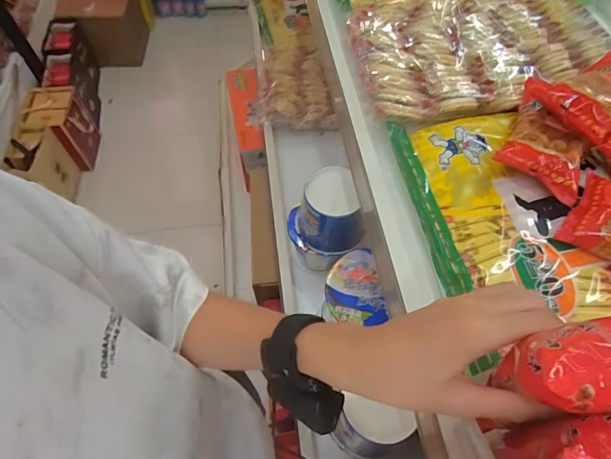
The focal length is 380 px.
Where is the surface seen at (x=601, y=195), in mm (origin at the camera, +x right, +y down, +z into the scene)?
(356, -41, 442)

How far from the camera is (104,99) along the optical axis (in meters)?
2.51

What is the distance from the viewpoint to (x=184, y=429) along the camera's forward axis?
33.5 cm

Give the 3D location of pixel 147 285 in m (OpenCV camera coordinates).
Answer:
(-0.127, 0.044, 0.321)

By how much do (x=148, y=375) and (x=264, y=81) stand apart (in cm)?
88.6

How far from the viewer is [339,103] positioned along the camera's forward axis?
3.014 ft

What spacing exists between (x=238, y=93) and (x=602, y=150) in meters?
1.16

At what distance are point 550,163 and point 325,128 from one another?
576 millimetres

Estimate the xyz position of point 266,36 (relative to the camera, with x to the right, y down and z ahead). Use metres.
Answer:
(-0.114, -0.582, 1.144)

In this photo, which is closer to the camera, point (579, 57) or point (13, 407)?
point (13, 407)

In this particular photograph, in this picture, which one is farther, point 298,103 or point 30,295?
point 298,103

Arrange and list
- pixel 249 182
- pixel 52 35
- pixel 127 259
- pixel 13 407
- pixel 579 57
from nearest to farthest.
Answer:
pixel 13 407 < pixel 127 259 < pixel 579 57 < pixel 249 182 < pixel 52 35

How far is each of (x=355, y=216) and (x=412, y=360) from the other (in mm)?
396

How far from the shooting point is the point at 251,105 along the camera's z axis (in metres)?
1.25

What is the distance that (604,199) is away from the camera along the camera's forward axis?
436 millimetres

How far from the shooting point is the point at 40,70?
6.663 feet

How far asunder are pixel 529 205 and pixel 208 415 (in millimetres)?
444

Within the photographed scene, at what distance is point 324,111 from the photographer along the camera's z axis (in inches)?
36.64

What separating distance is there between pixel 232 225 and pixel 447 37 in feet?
3.42

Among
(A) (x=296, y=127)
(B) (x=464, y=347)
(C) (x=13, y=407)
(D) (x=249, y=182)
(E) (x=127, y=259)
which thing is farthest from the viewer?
(D) (x=249, y=182)

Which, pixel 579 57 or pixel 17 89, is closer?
pixel 579 57

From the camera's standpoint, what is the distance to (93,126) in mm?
2071

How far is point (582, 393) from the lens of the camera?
187 millimetres
